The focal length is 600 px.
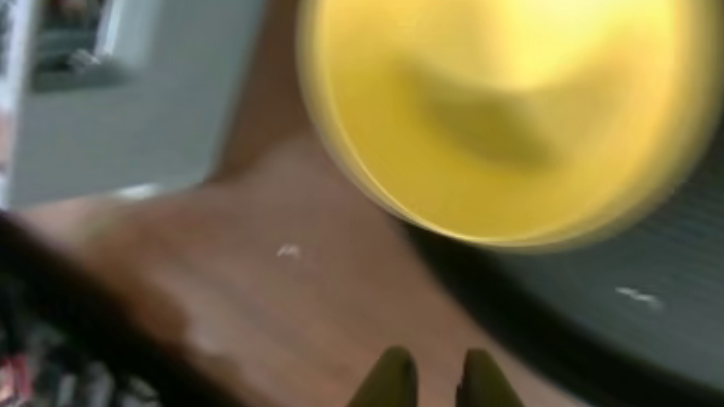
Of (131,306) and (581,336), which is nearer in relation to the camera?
(581,336)

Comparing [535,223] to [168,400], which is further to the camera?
[168,400]

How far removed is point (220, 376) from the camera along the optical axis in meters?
0.346

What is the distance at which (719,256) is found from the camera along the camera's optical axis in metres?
0.203

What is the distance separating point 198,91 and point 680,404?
0.759ft

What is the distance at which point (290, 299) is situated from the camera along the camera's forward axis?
30.7 cm

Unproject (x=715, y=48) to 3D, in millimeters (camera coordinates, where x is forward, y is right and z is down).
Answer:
(184, 118, -52)

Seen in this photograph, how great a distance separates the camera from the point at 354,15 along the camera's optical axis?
0.668 ft

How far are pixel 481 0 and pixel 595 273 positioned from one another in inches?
4.46

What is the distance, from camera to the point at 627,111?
0.187m

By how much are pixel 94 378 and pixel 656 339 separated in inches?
11.39

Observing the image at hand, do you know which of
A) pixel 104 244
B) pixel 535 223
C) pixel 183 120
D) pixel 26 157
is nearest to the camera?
pixel 535 223

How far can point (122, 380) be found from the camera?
35.0 cm

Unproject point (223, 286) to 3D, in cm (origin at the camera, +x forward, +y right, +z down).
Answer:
(32.5, -7.0, 4.2)

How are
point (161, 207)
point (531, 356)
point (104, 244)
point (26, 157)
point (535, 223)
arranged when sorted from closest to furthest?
point (535, 223) → point (26, 157) → point (531, 356) → point (161, 207) → point (104, 244)

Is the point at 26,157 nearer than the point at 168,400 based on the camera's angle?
Yes

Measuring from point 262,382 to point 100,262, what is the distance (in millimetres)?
118

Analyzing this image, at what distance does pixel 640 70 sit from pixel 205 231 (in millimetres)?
225

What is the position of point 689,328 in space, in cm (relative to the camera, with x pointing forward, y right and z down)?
(21.5, 12.3, 4.7)

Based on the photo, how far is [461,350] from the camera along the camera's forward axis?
27.0 cm

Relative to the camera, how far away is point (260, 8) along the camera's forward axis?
263mm

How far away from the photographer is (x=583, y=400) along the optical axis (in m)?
0.228

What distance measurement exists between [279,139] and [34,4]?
0.118 m
